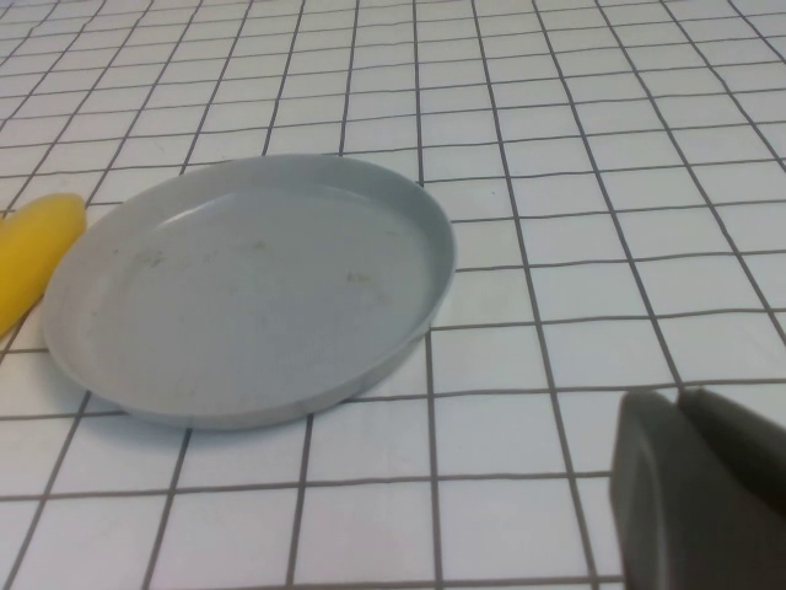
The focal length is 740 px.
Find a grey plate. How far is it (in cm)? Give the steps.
Location: (246, 288)
Edges: (42, 319), (454, 267)
Size in the image = √((454 − 42)² + (319 − 267)²) = 415 px
True size ≈ 17.6 cm
Distance from the camera = focal length × true size ÷ size in the image = 740 × 17.6 ÷ 415 = 31.4 cm
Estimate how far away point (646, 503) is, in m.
0.10
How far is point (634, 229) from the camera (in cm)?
35.4
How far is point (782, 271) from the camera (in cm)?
32.4
